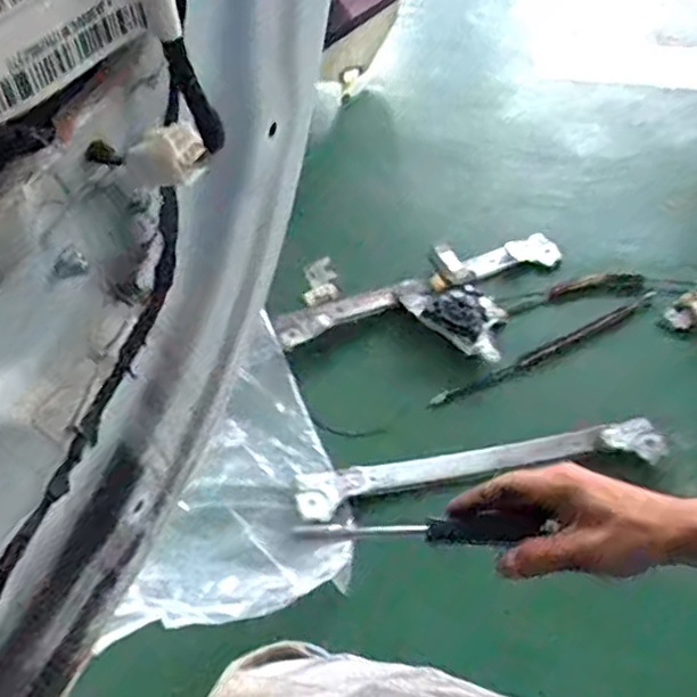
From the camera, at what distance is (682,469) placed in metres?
0.996

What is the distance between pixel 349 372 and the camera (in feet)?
3.411

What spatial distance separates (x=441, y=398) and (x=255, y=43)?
2.496 ft

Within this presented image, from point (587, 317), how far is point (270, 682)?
803 mm

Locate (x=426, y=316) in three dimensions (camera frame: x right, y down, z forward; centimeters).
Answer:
(11.8, -4.9, 108.0)

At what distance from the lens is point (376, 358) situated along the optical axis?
1042 millimetres

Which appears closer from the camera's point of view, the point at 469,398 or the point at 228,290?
the point at 228,290

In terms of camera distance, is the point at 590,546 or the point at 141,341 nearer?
the point at 141,341

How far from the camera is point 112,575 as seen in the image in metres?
0.364

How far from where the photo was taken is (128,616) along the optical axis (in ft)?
2.471

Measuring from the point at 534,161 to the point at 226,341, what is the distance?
3.579 feet

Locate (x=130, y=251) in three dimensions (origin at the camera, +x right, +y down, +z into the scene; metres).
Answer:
(-0.095, -0.042, 0.311)

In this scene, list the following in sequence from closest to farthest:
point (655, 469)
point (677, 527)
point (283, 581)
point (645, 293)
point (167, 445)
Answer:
point (167, 445)
point (677, 527)
point (283, 581)
point (655, 469)
point (645, 293)

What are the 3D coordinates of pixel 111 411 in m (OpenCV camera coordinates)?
(-0.110, 0.029, 0.331)

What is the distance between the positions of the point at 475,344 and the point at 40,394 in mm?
831

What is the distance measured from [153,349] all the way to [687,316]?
1029 mm

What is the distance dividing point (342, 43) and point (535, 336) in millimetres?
737

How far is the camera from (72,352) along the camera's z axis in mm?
298

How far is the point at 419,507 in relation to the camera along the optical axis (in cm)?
91.7

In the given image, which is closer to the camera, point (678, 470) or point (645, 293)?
point (678, 470)

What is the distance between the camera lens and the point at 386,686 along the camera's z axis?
53.0cm

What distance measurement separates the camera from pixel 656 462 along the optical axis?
39.09 inches

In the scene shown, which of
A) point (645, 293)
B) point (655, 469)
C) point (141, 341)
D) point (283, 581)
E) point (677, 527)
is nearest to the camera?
point (141, 341)
